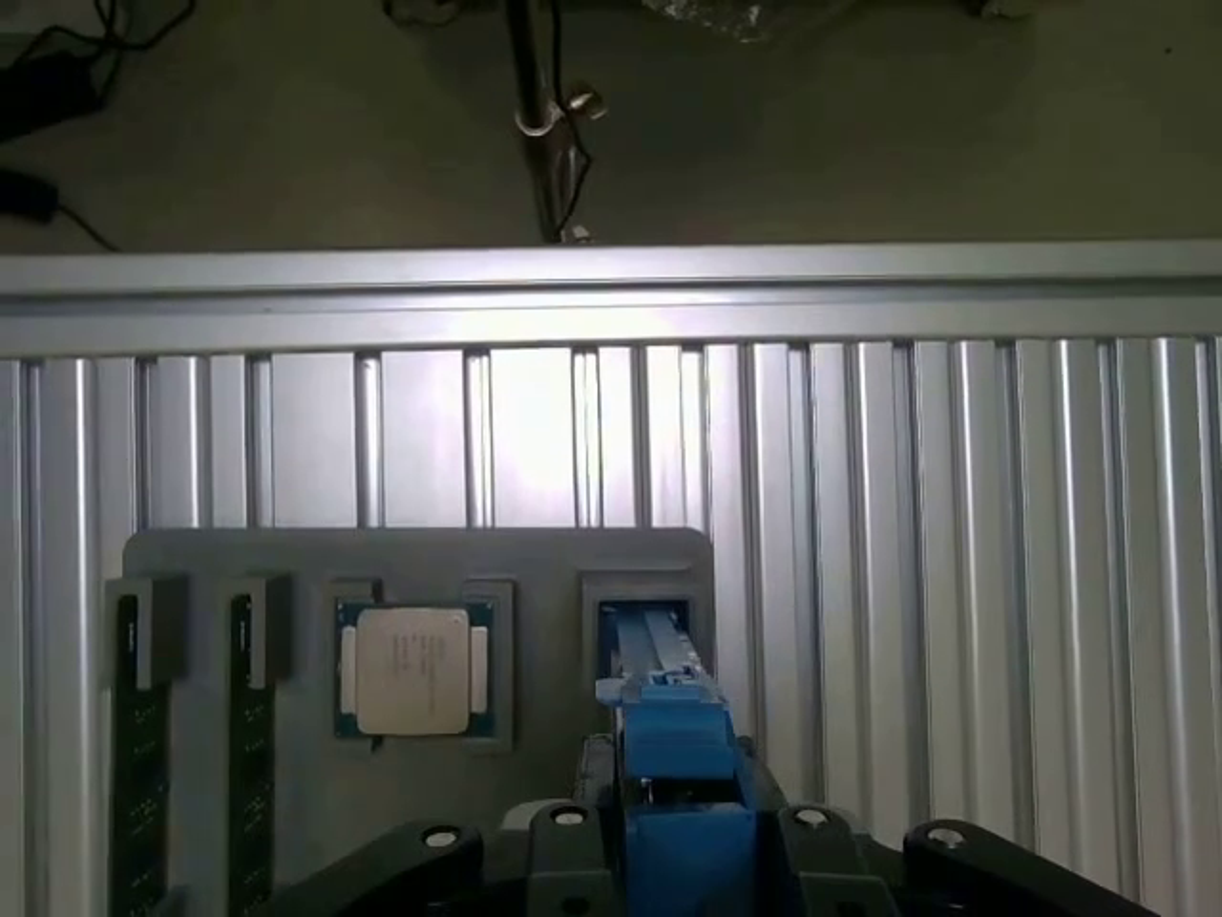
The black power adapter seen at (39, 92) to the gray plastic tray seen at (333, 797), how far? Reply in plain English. Measured in 3D, the distance from the black power adapter seen at (39, 92) to the gray plastic tray seen at (333, 797) is 1.29 m.
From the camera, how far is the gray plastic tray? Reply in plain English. Seen from the camera, the gray plastic tray lies at a depth of 0.26 m.
